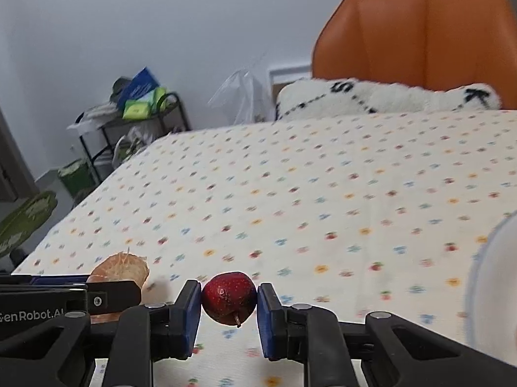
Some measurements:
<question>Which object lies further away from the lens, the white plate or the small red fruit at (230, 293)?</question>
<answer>The white plate, I'd say.</answer>
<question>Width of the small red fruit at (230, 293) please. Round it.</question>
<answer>I'd put it at 2 cm.</answer>
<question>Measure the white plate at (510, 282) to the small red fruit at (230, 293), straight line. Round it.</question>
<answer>Close to 16 cm.</answer>
